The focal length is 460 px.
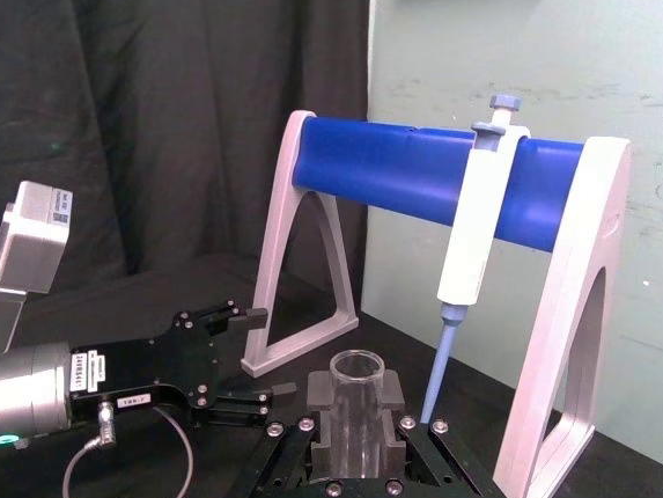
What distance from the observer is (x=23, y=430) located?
27.4 centimetres

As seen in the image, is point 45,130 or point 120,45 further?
point 120,45

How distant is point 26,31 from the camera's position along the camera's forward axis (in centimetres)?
53.6

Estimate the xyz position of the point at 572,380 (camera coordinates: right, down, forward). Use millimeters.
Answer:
(203, 111, 390)

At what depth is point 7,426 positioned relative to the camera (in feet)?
0.879

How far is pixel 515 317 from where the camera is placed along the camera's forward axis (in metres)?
0.810

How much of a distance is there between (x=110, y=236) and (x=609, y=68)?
0.753 m

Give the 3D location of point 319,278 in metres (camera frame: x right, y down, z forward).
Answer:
(-0.026, 0.064, 0.994)

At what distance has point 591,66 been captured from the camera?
2.015 feet

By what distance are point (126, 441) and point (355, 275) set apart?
2.311ft

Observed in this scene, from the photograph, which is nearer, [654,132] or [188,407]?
[188,407]

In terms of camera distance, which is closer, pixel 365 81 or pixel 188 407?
pixel 188 407

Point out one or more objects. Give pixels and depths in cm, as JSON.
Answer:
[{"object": "test tube", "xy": [356, 404], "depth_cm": 14.2}]

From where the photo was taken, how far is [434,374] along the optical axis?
13.07 inches

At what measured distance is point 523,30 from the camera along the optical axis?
66.3 centimetres

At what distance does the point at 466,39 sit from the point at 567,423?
22.98 inches

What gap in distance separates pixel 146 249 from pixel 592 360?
66.5cm

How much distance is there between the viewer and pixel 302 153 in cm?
45.1
